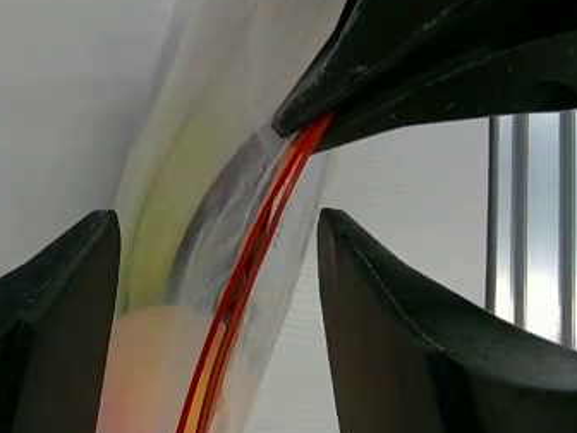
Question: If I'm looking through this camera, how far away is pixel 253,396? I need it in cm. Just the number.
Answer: 39.5

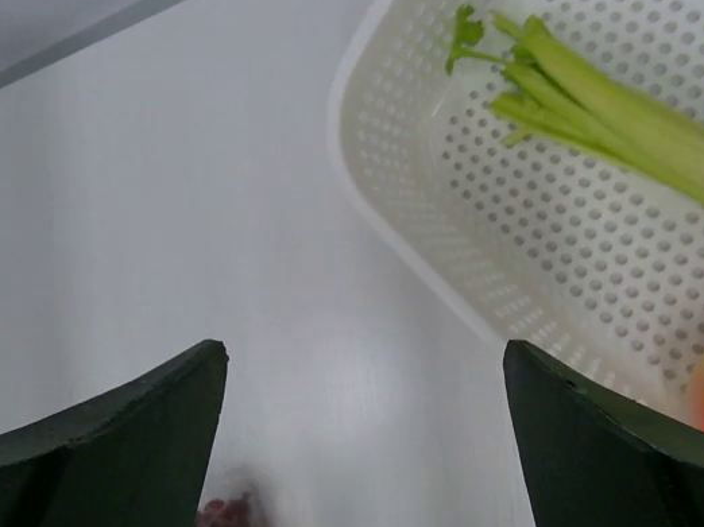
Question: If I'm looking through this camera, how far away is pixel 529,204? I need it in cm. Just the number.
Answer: 33.6

